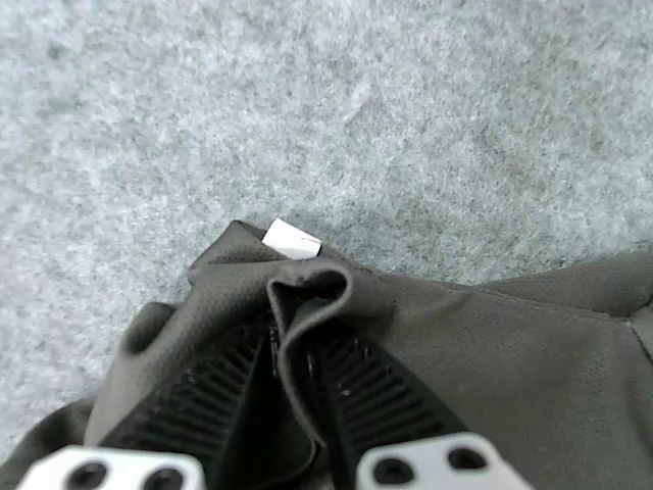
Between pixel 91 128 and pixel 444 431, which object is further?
pixel 91 128

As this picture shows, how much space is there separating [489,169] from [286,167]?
6.0cm

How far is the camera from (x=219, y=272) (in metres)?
0.12

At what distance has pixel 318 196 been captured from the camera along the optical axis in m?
0.13

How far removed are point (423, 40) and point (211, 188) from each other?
0.243 ft

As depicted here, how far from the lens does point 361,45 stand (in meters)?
0.13

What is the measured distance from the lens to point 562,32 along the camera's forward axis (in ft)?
0.45

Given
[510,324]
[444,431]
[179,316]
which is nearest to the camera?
[444,431]

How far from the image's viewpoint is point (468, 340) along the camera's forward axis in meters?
0.13

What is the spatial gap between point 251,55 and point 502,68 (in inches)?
2.87

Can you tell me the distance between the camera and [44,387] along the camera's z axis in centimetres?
13.4

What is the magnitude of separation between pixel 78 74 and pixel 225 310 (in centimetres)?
7.6

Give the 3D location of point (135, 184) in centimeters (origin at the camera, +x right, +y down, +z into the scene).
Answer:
(-5.0, -1.5, 13.0)

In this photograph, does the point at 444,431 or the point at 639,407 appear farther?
the point at 639,407

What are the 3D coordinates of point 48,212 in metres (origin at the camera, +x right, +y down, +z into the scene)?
(-0.073, -0.007, 0.128)

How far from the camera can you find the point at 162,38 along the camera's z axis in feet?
0.42

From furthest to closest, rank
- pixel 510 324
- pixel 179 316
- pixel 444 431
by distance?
pixel 510 324
pixel 179 316
pixel 444 431

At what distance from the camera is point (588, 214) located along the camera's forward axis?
0.14m

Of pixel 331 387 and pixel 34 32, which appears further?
pixel 34 32

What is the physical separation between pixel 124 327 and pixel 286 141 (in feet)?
0.23

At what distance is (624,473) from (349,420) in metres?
0.11

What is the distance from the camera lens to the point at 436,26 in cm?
13.4

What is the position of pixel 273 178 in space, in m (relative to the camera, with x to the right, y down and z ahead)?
(-0.011, -0.018, 0.133)
